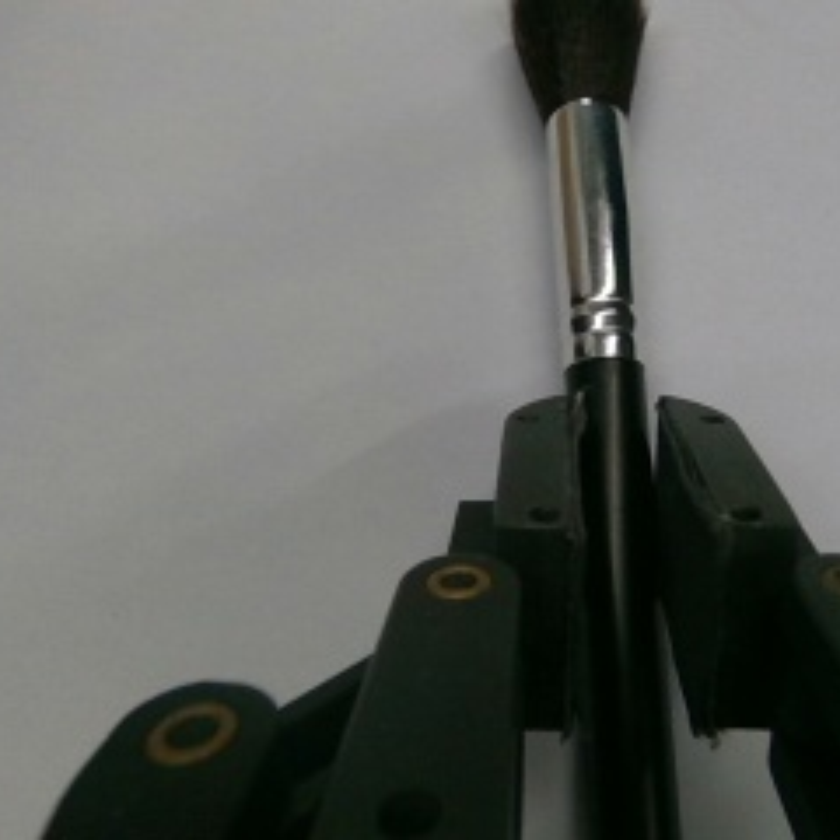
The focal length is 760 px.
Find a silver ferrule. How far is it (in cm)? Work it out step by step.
Pixel: (582, 127)
Endpoints: (558, 231), (628, 228)
Span in pixels = sqrt((628 - 558)^2 + (231 - 228)^2) = 70 px
Actual span ≈ 1.0 cm
Depth = focal length * actual span / span in pixels = 760 * 1.0 / 70 = 10.9 cm
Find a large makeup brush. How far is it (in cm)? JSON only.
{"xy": [579, 36], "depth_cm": 11.4}
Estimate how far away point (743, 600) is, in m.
0.073
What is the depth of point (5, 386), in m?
0.118
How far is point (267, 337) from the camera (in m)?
0.121
